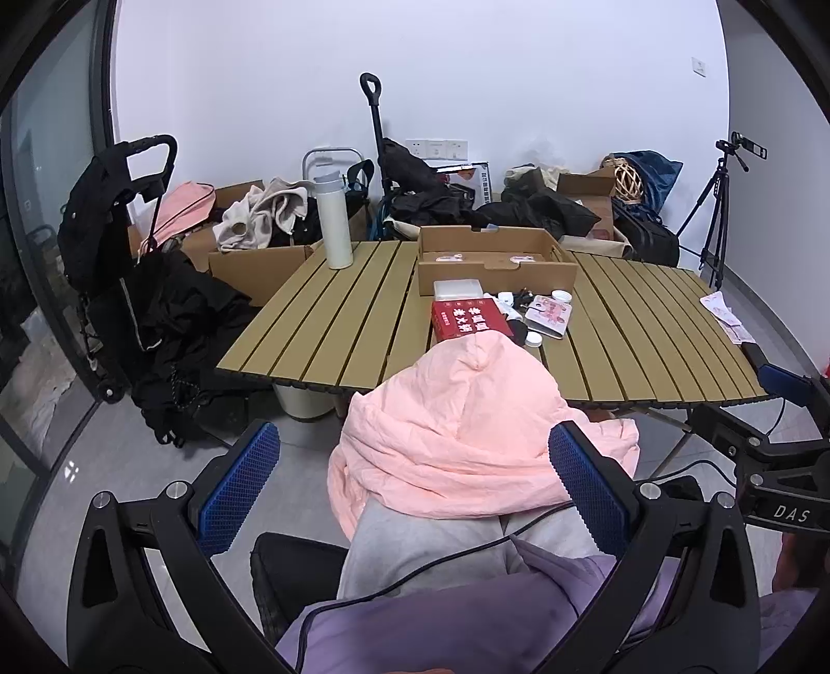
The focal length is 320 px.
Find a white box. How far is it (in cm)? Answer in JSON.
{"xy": [458, 289], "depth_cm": 53.7}
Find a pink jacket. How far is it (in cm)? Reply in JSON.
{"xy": [466, 431], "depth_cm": 28.6}
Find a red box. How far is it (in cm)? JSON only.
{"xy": [466, 319], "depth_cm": 47.5}
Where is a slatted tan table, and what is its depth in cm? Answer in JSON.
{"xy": [333, 333], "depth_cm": 51.8}
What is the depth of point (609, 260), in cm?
72.4
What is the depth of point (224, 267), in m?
0.883
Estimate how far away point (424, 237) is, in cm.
73.2
